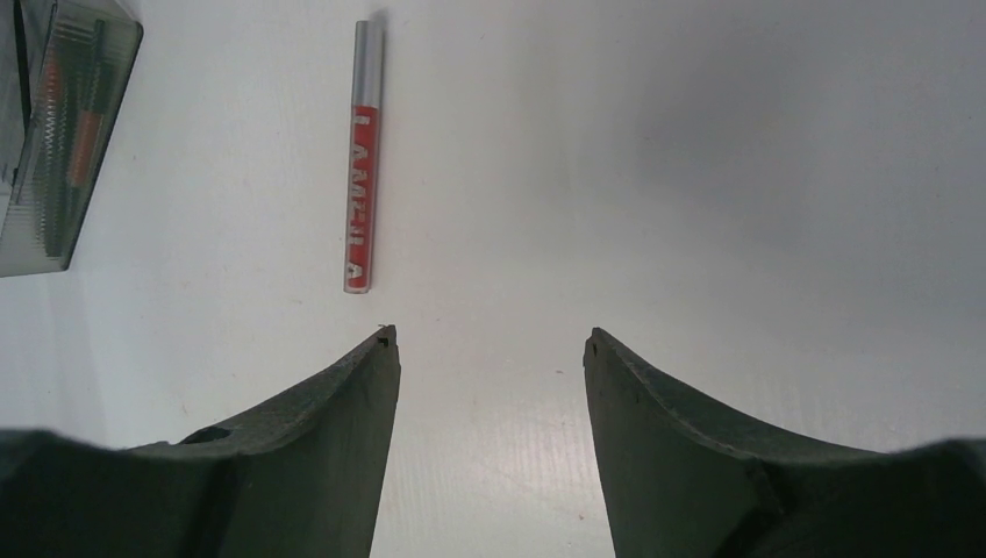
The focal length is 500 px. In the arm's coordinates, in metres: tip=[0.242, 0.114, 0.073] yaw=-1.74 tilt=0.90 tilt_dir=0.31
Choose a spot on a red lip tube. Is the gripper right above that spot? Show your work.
Red lip tube: at (362, 163)
Going straight down, the gripper lands at: (575, 302)
Gap right in the picture: about -0.112 m
Gap up in the picture: about 0.061 m
Picture right, in the arm's axes = (cos(yaw), sin(yaw)) = (cos(-1.74), sin(-1.74)) = (-0.168, -0.986)
Picture up, in the arm's axes = (-sin(yaw), cos(yaw)) = (0.986, -0.168)
Move = gap right * picture right + gap up * picture up = -0.112 * (-0.168, -0.986) + 0.061 * (0.986, -0.168) = (0.079, 0.100) m
Goal = tip + move = (0.242, 0.114) + (0.079, 0.100) = (0.321, 0.214) m
Length of the move = sqrt(0.079^2 + 0.100^2) = 0.127 m
Lined up (within 0.02 m)? 0.127 >= 0.02, so no
